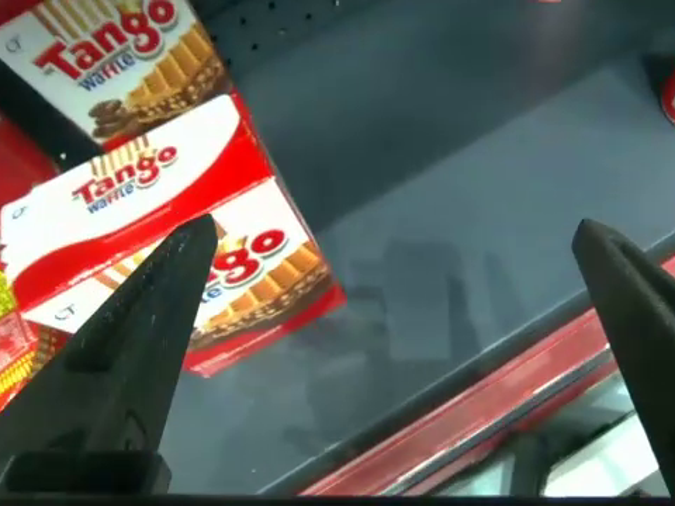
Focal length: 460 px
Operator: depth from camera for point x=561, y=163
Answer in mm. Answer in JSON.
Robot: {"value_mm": 291}
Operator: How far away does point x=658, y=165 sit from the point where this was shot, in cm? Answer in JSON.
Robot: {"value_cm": 27.8}
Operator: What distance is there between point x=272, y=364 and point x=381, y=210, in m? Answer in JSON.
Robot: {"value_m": 0.121}
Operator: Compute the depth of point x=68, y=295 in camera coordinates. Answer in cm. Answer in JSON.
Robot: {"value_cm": 16.0}
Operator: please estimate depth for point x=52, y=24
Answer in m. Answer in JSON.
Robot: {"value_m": 0.242}
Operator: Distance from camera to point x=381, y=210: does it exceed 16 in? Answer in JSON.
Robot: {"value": false}
